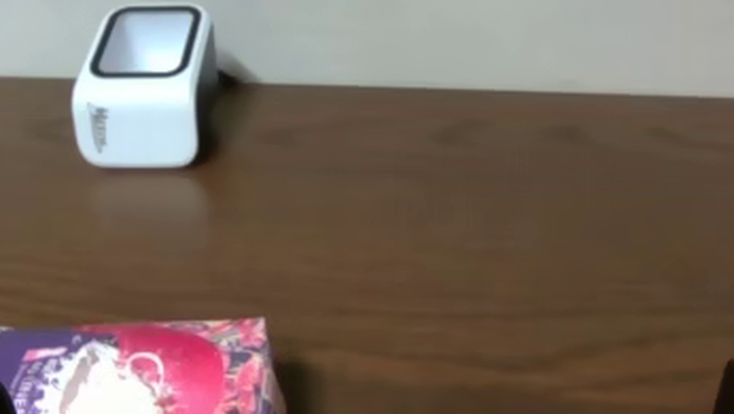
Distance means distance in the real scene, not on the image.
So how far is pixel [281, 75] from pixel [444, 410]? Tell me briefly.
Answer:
Around 38.8 cm.
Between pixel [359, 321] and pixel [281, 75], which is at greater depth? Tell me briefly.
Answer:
Pixel [281, 75].
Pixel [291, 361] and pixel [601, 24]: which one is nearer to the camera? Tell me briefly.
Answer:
I'd say pixel [291, 361].
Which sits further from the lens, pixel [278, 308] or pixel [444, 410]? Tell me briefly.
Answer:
The farther one is pixel [278, 308].
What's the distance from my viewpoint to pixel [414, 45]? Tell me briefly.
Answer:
The depth is 58.8 cm.
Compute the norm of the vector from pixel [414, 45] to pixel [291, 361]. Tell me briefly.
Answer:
They're about 34.0 cm apart.
